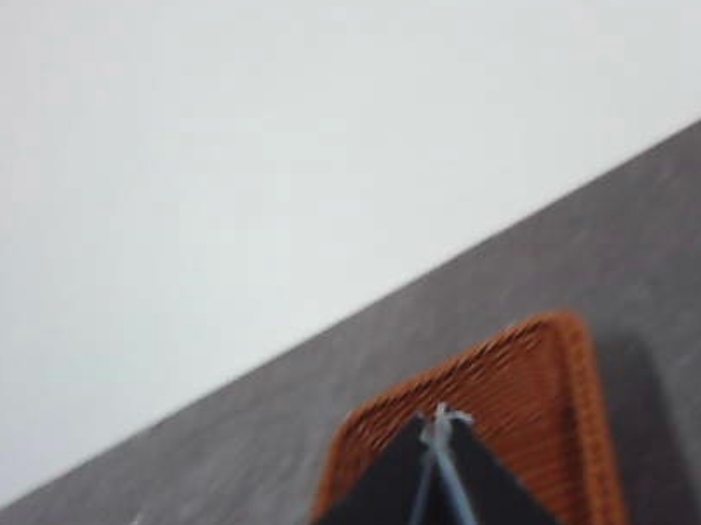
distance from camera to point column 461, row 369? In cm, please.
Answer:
That's 50.4 cm.
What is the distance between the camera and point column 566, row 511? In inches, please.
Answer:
Around 16.6 in.
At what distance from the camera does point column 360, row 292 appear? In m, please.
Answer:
About 0.860 m from the camera.
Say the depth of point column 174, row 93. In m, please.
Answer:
Looks like 0.781 m.
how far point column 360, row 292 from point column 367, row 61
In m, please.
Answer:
The distance is about 0.252 m.
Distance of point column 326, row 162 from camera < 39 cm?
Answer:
no
